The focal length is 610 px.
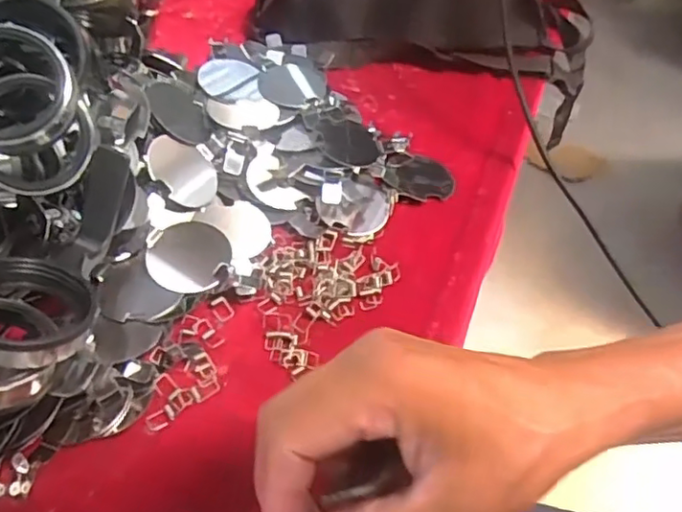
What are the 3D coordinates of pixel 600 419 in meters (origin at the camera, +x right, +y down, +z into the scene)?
(0.096, 0.061, 0.228)

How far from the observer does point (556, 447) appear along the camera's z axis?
0.21 meters

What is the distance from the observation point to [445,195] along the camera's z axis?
48.4 centimetres

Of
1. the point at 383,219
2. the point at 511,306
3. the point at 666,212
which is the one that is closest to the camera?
the point at 383,219

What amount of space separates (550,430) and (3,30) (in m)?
0.35

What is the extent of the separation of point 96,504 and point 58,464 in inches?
1.31

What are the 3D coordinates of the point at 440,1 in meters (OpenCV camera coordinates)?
(0.096, -0.245, 0.591)

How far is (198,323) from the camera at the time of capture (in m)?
0.40

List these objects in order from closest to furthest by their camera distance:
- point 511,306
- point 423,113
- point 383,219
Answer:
point 383,219 → point 423,113 → point 511,306

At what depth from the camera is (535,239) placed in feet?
5.29

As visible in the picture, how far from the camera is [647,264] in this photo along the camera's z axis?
1.66 meters

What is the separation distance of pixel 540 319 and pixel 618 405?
3.448 ft

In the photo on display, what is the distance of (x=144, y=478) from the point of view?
33.5 cm

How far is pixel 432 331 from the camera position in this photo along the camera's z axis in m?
0.40

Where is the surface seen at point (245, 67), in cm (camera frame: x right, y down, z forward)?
(-8.0, -15.8, 51.4)

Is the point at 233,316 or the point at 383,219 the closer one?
the point at 233,316

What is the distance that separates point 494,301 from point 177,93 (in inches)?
36.49

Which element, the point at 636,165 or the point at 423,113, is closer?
the point at 423,113

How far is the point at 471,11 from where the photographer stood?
596mm

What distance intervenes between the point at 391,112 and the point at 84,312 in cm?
32.0

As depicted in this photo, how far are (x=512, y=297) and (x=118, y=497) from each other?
3.512ft

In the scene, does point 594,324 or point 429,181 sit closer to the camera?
point 429,181

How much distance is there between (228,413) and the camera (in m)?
0.36
